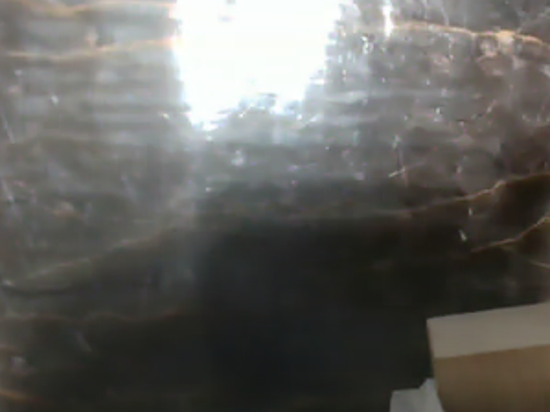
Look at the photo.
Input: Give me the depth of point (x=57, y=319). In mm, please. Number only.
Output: 326
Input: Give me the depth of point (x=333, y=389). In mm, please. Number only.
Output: 333
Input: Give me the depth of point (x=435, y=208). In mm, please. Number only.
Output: 326
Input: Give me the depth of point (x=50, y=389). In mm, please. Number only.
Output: 329
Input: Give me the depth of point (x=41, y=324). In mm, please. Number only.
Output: 326
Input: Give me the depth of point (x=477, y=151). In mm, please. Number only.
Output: 324
